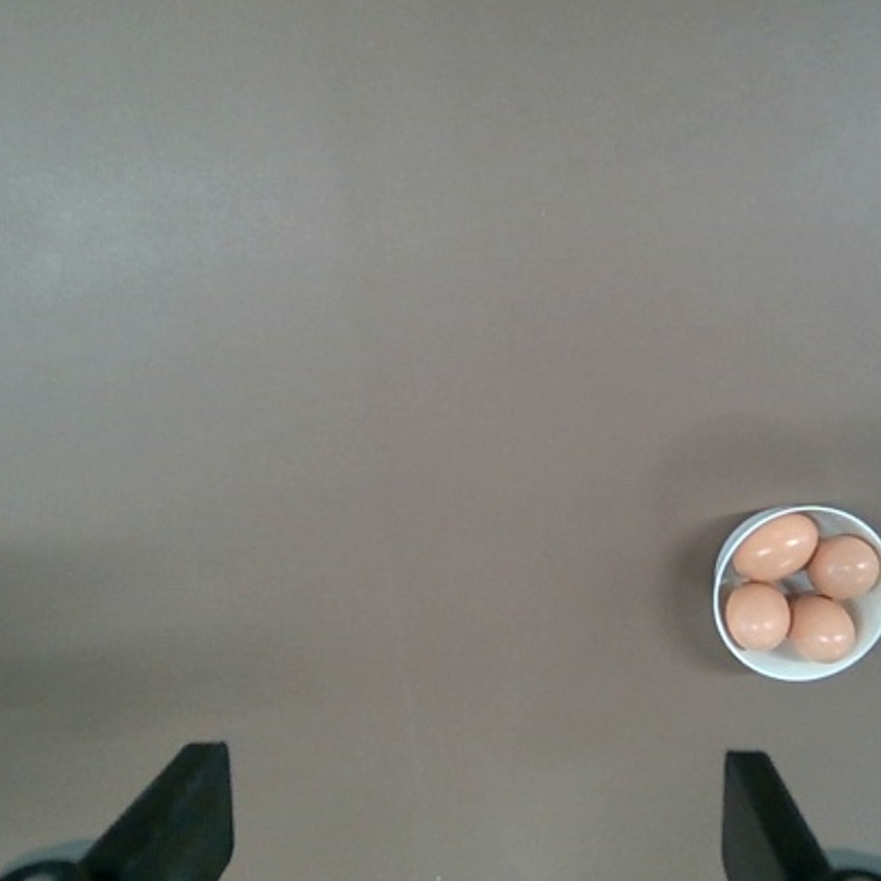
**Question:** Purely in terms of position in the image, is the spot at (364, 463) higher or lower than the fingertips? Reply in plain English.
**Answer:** In the image, the spot at (364, 463) appears higher than the fingertips.

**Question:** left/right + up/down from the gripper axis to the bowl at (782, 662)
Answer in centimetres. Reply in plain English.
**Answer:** The in-plane displacement from the gripper axis to the bowl at (782, 662) amounts to 17.4cm to the right and 11.7cm down.

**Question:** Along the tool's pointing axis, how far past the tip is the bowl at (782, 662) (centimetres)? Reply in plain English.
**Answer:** The remaining forward travel before the fingers are even with the bowl at (782, 662) is 37.3cm.

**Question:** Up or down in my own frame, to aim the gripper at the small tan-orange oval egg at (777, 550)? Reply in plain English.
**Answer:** To aim directly at the small tan-orange oval egg at (777, 550), the end effector must shift, in its own frame, down.

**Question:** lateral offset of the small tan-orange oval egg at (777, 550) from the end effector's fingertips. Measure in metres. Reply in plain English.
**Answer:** Taken left-right from the claw, the small tan-orange oval egg at (777, 550) is located 0.167m to the right.

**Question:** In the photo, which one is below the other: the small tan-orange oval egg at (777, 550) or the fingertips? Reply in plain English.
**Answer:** In the photo, the fingertips are below the small tan-orange oval egg at (777, 550).

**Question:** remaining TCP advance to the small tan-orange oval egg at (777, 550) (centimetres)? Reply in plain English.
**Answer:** The gripper's remaining advance to be level with the small tan-orange oval egg at (777, 550) is 37.1cm.

